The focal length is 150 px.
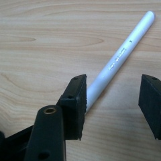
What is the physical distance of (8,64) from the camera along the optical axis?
0.20m

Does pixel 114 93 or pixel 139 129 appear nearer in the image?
pixel 139 129

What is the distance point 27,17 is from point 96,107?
0.631ft

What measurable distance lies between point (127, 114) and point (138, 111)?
1.0 centimetres

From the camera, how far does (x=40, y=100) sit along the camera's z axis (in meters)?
0.16

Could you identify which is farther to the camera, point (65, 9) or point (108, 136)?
point (65, 9)

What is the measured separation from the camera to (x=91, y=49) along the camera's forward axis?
0.17m

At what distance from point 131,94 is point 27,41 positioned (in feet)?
0.53

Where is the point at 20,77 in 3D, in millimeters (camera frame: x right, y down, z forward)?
(-72, -4, 186)

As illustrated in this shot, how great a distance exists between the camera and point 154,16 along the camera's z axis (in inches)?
5.88

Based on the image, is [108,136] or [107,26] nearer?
[108,136]

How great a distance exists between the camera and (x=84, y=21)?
0.20 m

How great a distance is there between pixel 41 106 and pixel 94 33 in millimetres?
104

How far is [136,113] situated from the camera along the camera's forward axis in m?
0.12

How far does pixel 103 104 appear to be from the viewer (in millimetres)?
134

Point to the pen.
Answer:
[120, 55]

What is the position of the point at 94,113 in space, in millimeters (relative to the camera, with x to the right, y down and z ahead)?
(13, 30, 133)

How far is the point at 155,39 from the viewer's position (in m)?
0.15
